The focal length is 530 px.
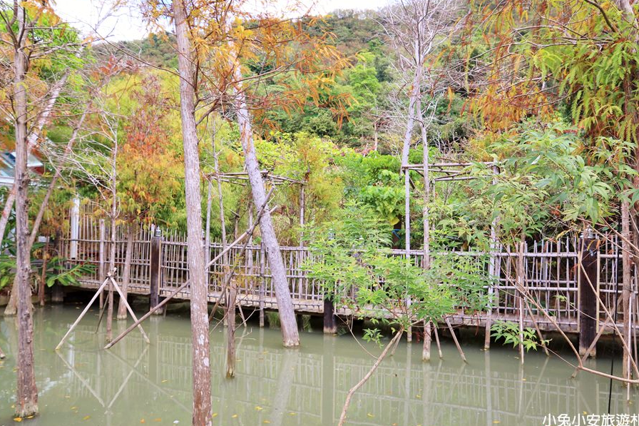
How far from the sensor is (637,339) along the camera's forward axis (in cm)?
710

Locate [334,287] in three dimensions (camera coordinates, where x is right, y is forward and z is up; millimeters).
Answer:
(232, 8430, -1186)

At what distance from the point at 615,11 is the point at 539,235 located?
23.7 feet

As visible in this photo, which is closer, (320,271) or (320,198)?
(320,271)

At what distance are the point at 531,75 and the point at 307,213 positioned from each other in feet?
25.1

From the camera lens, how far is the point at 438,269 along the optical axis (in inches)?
256

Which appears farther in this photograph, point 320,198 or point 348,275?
point 320,198

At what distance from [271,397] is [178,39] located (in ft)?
12.6

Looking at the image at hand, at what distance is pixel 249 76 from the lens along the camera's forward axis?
4272mm

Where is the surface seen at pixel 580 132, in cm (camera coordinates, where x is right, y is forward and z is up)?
(164, 334, 51)

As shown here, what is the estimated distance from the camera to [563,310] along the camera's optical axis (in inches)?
301

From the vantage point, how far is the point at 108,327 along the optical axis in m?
8.48

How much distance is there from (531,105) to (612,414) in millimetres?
3562

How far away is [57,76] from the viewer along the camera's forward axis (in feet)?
28.3

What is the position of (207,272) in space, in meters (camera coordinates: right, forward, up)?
(-2.08, 9.93, -1.11)

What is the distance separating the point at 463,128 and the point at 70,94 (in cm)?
1191

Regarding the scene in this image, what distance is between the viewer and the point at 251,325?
33.8ft

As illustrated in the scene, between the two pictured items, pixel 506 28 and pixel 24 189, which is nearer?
pixel 506 28

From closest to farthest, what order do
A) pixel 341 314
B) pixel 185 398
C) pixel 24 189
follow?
pixel 24 189 → pixel 185 398 → pixel 341 314

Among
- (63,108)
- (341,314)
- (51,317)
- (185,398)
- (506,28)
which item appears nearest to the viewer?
(506,28)

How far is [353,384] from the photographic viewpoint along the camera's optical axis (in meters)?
6.50

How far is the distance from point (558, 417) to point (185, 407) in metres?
3.77

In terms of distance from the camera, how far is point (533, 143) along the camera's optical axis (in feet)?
8.71
